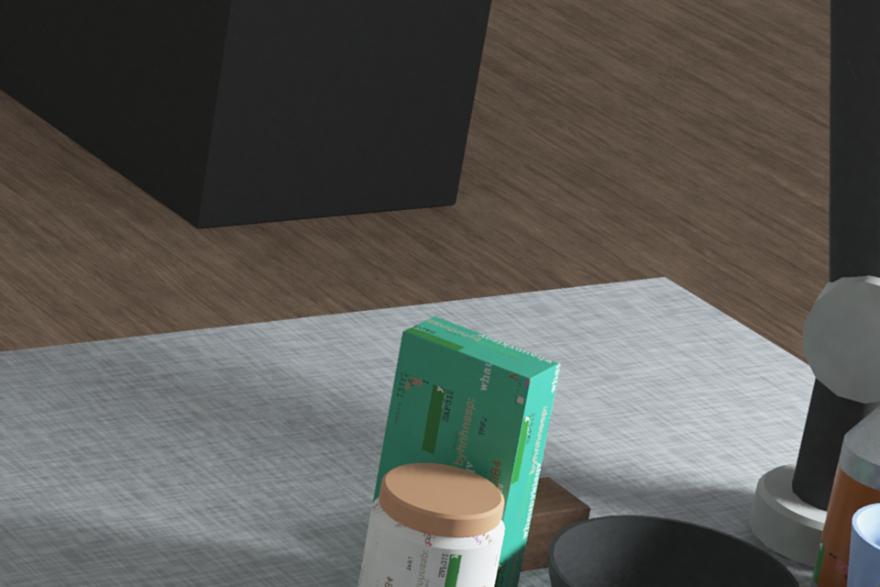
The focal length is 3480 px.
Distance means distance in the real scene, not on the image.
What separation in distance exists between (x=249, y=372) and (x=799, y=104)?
11.709ft

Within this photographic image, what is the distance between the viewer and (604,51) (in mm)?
6044

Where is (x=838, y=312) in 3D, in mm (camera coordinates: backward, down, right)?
(-2274, 12, 260)

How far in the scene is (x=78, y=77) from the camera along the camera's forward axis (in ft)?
16.855

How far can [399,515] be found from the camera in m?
2.065

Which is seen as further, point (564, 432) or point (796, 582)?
point (564, 432)

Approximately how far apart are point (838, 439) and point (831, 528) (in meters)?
0.083

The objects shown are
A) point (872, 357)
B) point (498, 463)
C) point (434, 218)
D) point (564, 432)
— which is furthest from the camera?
point (434, 218)

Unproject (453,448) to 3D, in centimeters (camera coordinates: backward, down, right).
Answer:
(-212.9, 9.5, 0.8)

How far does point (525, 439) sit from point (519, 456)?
0.035ft

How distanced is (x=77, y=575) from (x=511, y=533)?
26.8cm

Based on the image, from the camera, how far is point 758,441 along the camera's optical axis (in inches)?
99.14

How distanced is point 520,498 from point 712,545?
5.86 inches

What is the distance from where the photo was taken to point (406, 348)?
6.984ft

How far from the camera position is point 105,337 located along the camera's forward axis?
4502 mm

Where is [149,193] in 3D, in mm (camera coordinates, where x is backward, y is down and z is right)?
(-5006, -143, -417)

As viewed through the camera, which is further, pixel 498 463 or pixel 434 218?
pixel 434 218

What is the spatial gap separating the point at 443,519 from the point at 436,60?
9.950 ft

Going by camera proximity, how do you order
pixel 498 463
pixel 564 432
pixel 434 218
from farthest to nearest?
pixel 434 218 > pixel 564 432 > pixel 498 463

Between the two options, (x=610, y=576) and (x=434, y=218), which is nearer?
(x=610, y=576)

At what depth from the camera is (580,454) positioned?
244.3 cm

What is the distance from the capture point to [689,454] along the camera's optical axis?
8.121 feet

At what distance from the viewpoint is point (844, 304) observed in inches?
89.41
